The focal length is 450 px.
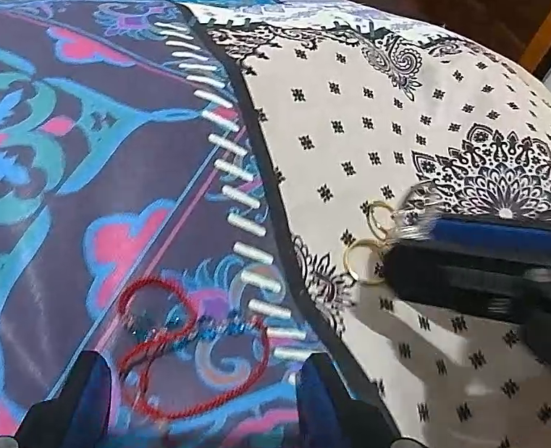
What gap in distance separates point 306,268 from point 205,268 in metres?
0.04

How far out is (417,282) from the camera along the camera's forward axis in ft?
0.41

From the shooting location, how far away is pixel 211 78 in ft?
0.56

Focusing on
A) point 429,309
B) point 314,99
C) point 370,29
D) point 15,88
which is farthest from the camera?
point 370,29

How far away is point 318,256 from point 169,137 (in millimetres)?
69

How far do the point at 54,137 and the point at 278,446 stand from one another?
119mm

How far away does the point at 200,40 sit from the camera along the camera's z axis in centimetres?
19.0

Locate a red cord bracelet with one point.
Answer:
[191, 358]

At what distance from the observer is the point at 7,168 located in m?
0.12

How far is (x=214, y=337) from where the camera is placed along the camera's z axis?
0.13 metres

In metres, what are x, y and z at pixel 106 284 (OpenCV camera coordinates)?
(-0.049, 0.018, 0.122)

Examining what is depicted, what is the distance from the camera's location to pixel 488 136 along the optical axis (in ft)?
0.69

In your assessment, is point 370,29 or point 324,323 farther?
point 370,29

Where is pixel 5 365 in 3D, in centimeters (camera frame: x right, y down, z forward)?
(-7.1, 3.7, 9.8)

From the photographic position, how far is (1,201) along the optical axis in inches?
4.64

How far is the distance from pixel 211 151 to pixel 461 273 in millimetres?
93

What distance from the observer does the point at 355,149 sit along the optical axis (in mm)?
195

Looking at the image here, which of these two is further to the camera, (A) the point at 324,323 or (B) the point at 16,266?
(A) the point at 324,323
